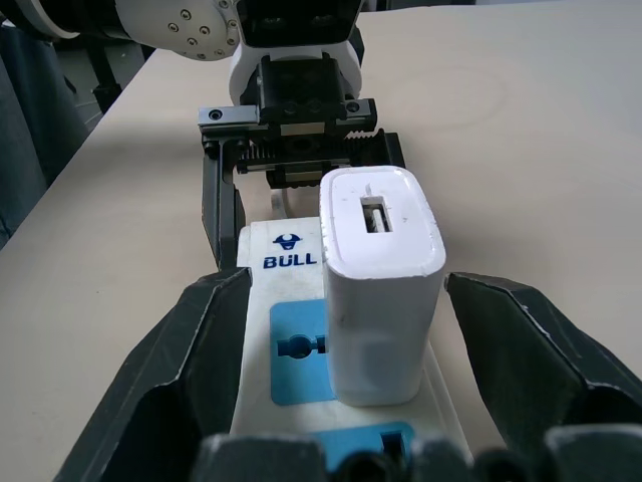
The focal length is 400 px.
[request] From where this photo was taken, how far away is the spot at (x=284, y=272)? No need to be exact. Answer in a sentence.
[reply] The spot at (x=284, y=272) sits about 13 cm away.
[request] Guess how far the spot at (x=392, y=288) is from the lens. No need to be exact. Tell me briefly.
[reply] Somewhere near 8 cm.
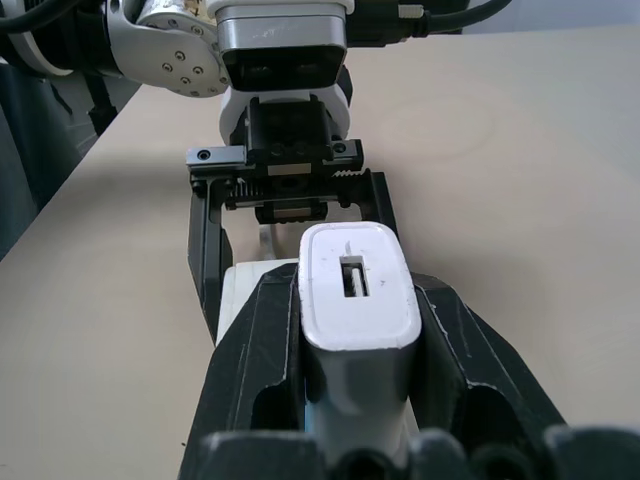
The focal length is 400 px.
[request] From where this photo was taken, how far away is the spot at (x=276, y=313)? No need to be exact. Answer in a sentence.
[reply] The spot at (x=276, y=313) sits about 7 cm away.
[request] Guess how far the spot at (x=458, y=161) is from the lens. No need to be exact. Tell me briefly.
[reply] Somewhere near 29 cm.
